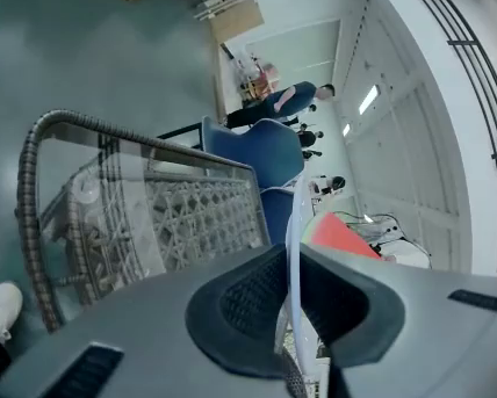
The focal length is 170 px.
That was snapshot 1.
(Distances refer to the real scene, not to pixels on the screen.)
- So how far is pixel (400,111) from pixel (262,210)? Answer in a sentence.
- My estimate is 3.14 meters.
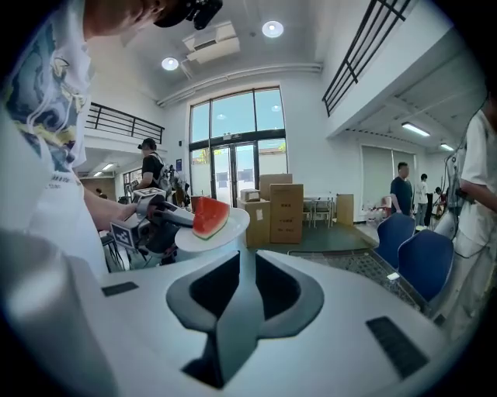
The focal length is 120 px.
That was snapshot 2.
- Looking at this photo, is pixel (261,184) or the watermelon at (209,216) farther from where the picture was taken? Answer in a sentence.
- That would be pixel (261,184).
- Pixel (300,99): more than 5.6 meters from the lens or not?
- No.
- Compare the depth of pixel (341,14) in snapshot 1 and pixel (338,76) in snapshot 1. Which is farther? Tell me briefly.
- Pixel (338,76) in snapshot 1, by depth.
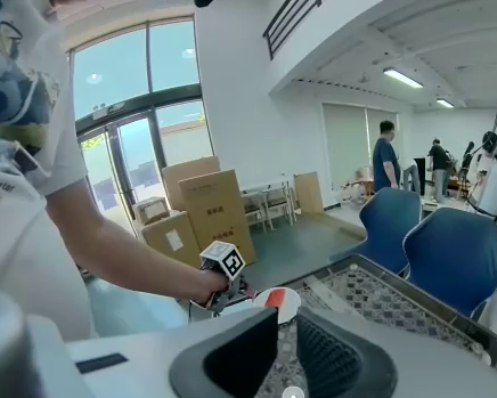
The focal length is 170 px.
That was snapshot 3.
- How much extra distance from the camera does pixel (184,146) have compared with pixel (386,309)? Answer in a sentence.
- Pixel (184,146) sits 3.05 meters further back.
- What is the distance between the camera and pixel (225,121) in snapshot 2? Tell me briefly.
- About 3.90 meters.
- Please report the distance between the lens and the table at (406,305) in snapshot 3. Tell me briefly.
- 0.30 meters or so.
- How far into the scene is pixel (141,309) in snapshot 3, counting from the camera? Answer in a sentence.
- It's roughly 1.57 meters from the lens.
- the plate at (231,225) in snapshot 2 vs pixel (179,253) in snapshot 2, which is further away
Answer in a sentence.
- Pixel (179,253) in snapshot 2 is further.
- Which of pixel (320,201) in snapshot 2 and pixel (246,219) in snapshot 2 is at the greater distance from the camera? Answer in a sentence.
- Pixel (320,201) in snapshot 2 lies farther out.
